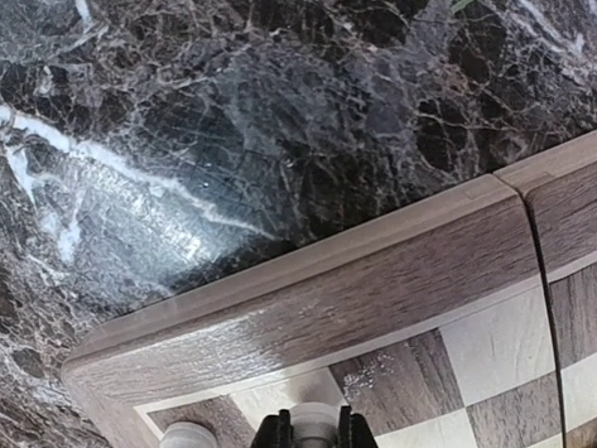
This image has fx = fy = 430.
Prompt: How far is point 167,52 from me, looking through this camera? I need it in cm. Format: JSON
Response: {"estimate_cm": 10.8}

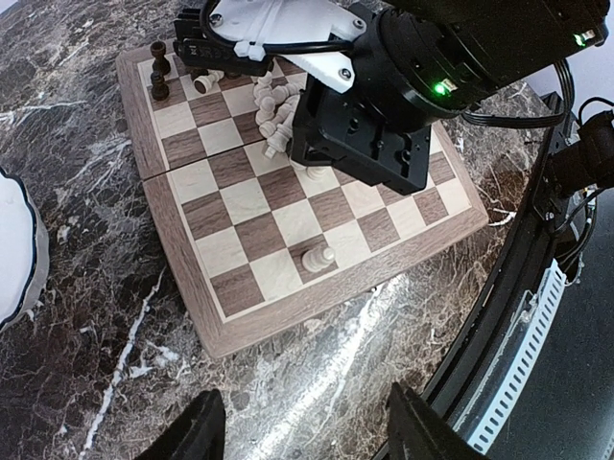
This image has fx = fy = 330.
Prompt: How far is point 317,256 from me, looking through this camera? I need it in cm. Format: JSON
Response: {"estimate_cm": 24.2}

